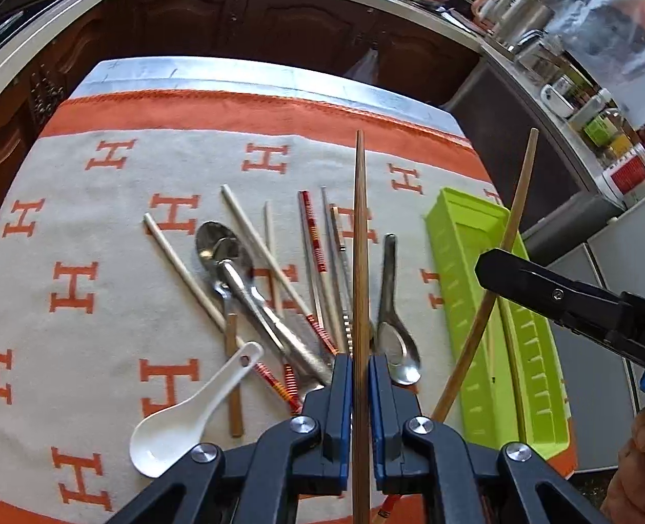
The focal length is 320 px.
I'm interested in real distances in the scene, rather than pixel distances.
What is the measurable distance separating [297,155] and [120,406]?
0.29 m

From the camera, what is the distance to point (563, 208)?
58.4cm

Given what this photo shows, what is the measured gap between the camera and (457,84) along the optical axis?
3.000 ft

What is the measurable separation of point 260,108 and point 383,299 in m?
0.28

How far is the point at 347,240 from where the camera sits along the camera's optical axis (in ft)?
0.99

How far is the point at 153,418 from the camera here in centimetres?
17.6

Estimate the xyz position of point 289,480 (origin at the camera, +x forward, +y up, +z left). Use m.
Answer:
(0.060, -0.050, 0.009)

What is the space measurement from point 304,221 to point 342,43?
2.525 feet

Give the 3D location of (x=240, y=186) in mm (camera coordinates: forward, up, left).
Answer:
(295, 73, 81)

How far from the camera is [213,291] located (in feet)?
0.78

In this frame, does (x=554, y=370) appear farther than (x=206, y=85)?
No

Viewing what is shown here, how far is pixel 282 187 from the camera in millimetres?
309

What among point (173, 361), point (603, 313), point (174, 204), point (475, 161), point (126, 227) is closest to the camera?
point (603, 313)

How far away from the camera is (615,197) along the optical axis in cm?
52.1

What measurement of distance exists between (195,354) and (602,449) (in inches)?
32.80

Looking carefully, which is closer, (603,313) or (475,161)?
(603,313)

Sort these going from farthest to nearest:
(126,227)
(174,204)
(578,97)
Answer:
1. (578,97)
2. (174,204)
3. (126,227)

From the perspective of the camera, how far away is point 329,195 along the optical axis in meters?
0.32

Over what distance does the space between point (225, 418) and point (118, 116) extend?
352 millimetres

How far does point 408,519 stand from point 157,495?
0.751 feet

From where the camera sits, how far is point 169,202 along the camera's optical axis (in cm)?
26.2

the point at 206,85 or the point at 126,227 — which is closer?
the point at 126,227

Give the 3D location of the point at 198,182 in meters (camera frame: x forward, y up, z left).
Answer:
(0.282, 0.077, 0.121)
